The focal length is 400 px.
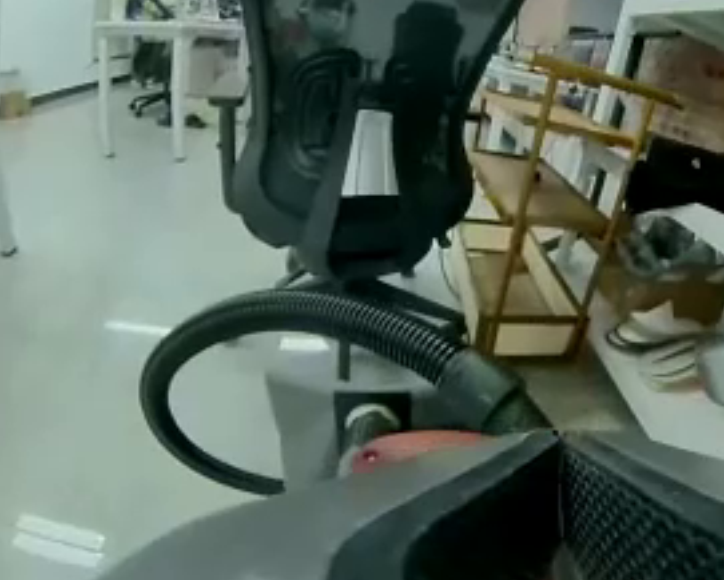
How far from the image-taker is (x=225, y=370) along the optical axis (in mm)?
1085

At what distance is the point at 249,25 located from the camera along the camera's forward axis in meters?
0.61

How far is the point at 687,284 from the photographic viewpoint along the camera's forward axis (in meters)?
0.76

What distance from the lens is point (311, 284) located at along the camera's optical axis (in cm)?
111.6

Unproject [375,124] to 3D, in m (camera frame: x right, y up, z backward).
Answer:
(0.009, 0.279, -0.682)

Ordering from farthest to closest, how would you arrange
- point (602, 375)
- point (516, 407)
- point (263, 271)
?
point (263, 271) > point (602, 375) > point (516, 407)

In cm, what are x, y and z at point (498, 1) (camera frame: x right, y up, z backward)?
(19.7, 51.1, -58.6)

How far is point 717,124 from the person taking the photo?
101.2 centimetres

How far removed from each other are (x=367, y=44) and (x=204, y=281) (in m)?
0.99

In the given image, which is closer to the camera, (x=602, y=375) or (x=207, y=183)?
(x=602, y=375)

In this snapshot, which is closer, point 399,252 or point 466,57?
point 466,57

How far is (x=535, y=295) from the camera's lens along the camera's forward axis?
4.107 feet

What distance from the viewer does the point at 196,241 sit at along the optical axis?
5.317ft

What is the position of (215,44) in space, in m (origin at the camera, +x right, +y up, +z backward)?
(-1.234, 1.744, -2.931)

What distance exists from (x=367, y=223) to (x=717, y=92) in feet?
4.68

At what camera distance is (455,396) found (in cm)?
25.9

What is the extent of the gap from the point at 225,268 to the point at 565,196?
1.13 metres

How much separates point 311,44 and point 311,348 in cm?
75.2

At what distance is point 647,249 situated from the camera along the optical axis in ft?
2.78

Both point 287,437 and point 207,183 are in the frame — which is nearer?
point 287,437

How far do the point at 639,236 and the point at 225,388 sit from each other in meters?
1.10

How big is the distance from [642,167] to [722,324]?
0.55 meters

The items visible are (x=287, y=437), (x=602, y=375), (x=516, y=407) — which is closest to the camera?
(x=516, y=407)
